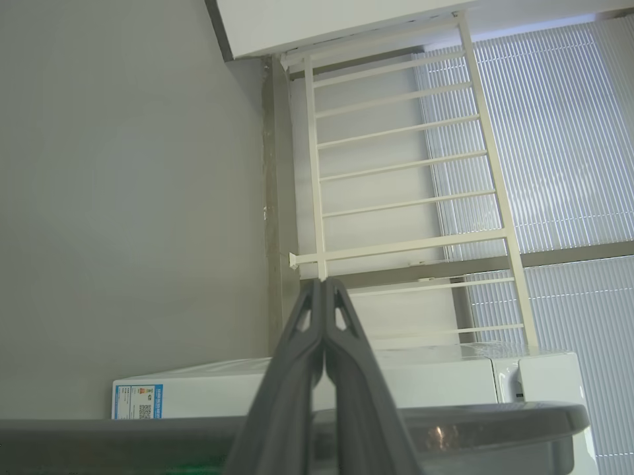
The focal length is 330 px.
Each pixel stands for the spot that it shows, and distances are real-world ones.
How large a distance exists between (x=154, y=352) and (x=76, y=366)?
17.5cm

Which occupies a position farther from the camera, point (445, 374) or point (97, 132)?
point (97, 132)

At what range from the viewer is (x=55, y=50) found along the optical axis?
0.581 meters

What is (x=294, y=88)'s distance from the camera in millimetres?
1640

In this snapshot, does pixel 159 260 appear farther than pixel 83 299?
Yes

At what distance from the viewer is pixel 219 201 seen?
41.25 inches

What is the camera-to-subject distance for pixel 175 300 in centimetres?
78.8

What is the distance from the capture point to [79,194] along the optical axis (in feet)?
1.945

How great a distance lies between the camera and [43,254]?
1.694 feet

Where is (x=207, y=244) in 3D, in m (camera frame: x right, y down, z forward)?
(-0.319, 0.021, 0.950)

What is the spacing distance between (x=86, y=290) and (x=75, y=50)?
47.0cm

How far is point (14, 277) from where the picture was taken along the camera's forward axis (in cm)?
47.4

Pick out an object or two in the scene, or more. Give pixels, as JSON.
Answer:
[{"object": "white railing", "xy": [405, 165]}]

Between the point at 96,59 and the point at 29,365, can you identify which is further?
the point at 96,59

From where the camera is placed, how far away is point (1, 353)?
17.46 inches

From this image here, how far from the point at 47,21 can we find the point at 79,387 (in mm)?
656

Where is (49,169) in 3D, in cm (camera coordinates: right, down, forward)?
(-45.4, -11.6, 54.7)

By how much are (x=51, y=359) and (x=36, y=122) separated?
1.277 feet
